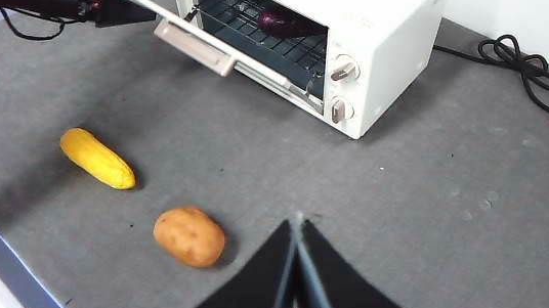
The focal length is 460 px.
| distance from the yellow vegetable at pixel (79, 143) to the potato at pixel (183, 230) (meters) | 0.222 |
